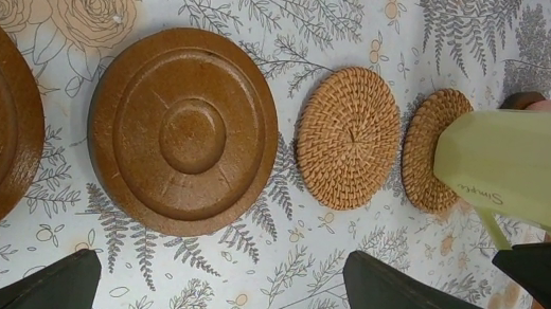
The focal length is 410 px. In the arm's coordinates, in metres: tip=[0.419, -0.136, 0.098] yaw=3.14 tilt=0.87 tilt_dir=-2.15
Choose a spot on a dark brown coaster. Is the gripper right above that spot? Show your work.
Dark brown coaster: at (183, 119)
Spot straight below the gripper: (142, 221)
Offset right in the image ≈ 0.027 m
Offset up in the image ≈ 0.052 m
Image right, in the arm's axes = (cos(yaw), sin(yaw)) = (cos(3.14), sin(3.14)) = (-1.000, 0.002)
Image up, in the arm's axes = (-sin(yaw), cos(yaw)) = (-0.002, -1.000)
Move = offset right * image right + offset up * image up = 0.027 * (-1.000, 0.002) + 0.052 * (-0.002, -1.000) = (-0.027, -0.052) m
New position = tip + move = (0.419, -0.136) + (-0.027, -0.052) = (0.392, -0.188) m
Length of the move = sqrt((-0.027)^2 + (-0.052)^2) = 0.059 m
Lined up (within 0.02 m)? 0.059 >= 0.02, so no
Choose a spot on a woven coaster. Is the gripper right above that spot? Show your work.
Woven coaster: at (349, 137)
Spot straight below the gripper: (142, 221)
Offset right in the image ≈ 0.153 m
Offset up in the image ≈ 0.042 m
Image right, in the arm's axes = (cos(yaw), sin(yaw)) = (cos(3.14), sin(3.14)) = (-1.000, 0.002)
Image up, in the arm's axes = (-sin(yaw), cos(yaw)) = (-0.002, -1.000)
Move = offset right * image right + offset up * image up = 0.153 * (-1.000, 0.002) + 0.042 * (-0.002, -1.000) = (-0.153, -0.042) m
New position = tip + move = (0.419, -0.136) + (-0.153, -0.042) = (0.266, -0.178) m
Length of the move = sqrt((-0.153)^2 + (-0.042)^2) = 0.159 m
Lined up (within 0.02 m)? 0.159 >= 0.02, so no
